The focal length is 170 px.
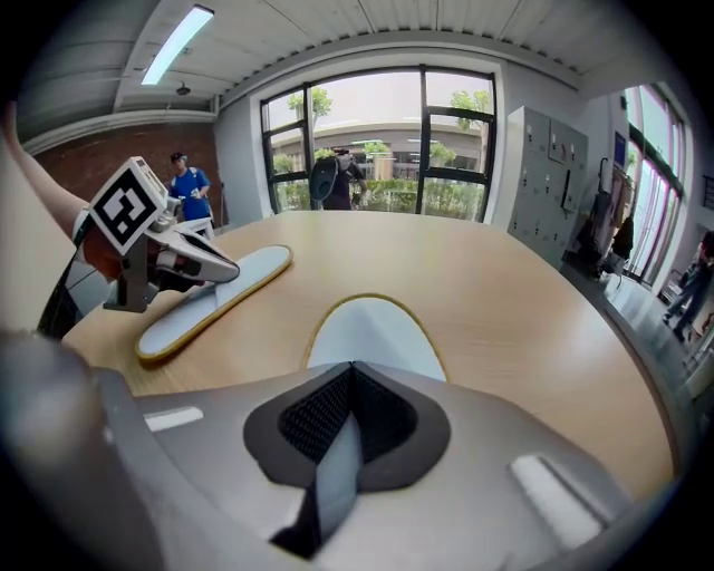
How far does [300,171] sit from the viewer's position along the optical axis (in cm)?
228.8

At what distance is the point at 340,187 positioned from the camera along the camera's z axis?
5.265 feet

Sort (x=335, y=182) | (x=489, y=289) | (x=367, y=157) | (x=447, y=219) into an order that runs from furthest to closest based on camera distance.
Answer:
(x=367, y=157) → (x=335, y=182) → (x=447, y=219) → (x=489, y=289)

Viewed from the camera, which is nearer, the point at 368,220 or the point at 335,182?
the point at 368,220

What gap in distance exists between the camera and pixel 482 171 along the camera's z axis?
158.7 centimetres

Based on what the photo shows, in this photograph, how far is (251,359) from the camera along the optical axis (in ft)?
0.393

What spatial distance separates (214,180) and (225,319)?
386.0cm

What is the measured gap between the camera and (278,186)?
2.558 m

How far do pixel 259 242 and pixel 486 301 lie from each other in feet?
1.543

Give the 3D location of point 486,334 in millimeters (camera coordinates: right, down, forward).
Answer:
(127, 53, 135)

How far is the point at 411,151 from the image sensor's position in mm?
1792

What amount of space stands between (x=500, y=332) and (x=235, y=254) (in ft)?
1.519

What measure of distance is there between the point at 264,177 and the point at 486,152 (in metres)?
3.303

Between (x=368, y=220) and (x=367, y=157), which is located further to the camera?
(x=367, y=157)

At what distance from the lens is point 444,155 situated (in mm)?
1665

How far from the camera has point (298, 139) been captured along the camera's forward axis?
2.041 m

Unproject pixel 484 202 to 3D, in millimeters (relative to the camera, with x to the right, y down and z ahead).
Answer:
(1649, -998, 1730)
